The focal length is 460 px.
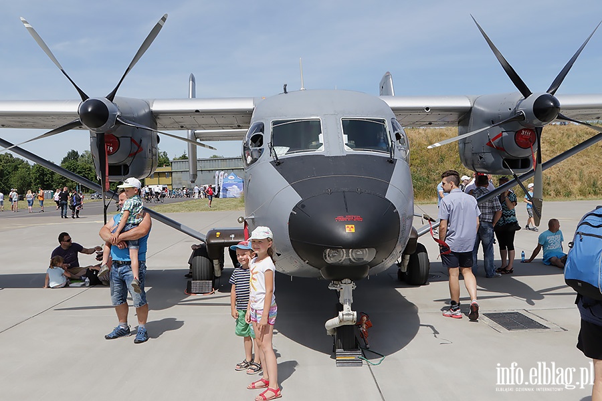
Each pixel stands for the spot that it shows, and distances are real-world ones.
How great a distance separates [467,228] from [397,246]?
1.76 meters

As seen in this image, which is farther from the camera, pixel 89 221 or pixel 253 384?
pixel 89 221

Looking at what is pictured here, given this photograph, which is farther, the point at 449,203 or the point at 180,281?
the point at 180,281

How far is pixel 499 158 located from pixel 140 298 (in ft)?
21.1

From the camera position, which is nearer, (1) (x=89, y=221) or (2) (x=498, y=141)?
(2) (x=498, y=141)

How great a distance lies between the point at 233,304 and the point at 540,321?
12.6 feet

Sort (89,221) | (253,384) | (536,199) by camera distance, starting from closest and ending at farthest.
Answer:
(253,384) → (536,199) → (89,221)

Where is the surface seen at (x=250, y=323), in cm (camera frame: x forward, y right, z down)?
(416, -46, 111)

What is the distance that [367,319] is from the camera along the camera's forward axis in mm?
4711

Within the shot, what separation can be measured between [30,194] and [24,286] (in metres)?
28.0

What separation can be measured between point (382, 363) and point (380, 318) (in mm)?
1482

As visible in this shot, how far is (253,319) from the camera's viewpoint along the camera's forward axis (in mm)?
3795

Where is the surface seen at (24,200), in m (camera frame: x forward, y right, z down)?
(67.88, -40.76, -0.05)

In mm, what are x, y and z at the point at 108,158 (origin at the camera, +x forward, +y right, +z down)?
(8070, -3381, -733)

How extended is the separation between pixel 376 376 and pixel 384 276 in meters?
4.61

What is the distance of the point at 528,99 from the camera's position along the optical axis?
7246mm

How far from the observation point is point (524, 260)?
991cm

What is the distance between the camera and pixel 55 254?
27.2ft

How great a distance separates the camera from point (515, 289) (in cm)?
743

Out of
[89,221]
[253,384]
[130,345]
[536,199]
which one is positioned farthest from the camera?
[89,221]

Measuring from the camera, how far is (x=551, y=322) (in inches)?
220

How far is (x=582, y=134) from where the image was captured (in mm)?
38781

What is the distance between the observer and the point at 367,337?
16.3ft
